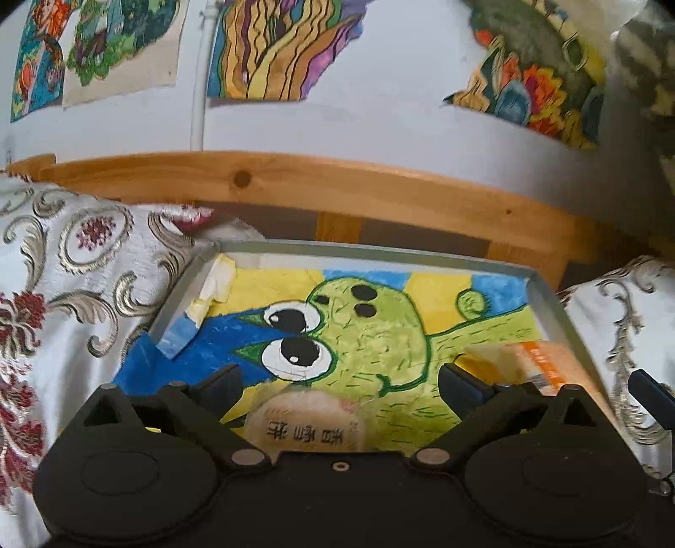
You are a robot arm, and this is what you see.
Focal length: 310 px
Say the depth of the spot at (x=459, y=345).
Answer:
257 millimeters
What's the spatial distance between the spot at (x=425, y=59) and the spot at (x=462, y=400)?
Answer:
365 millimeters
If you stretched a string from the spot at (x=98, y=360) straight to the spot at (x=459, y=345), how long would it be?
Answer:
292 millimeters
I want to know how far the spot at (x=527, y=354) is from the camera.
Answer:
182 millimeters
